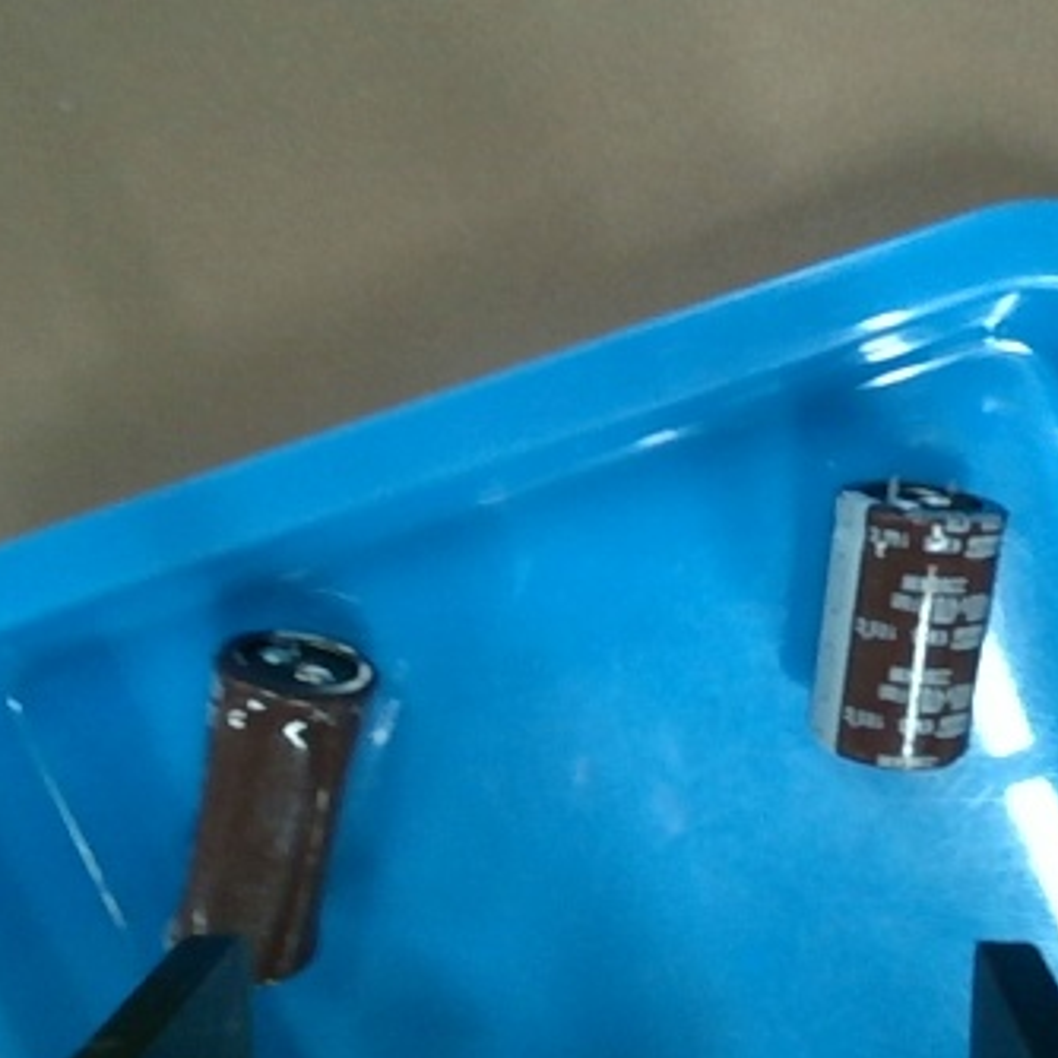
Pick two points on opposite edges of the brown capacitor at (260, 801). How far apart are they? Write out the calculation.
Real span ≈ 2.4 cm
Opposite edges: (204, 789), (334, 817)
Span in the image = √((334 - 204)² + (817 - 789)²) = 133 px
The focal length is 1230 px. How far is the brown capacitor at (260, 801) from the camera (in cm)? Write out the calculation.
Distance from the camera = focal length · real span / span in the image = 1230 · 2.4 / 133 = 22.2 cm
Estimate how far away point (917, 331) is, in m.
0.201
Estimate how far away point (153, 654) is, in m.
0.240
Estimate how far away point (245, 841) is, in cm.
22.1
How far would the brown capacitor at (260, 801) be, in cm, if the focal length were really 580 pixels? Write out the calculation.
Distance from the camera = focal length · real span / span in the image = 580 · 2.4 / 133 = 10.5 cm
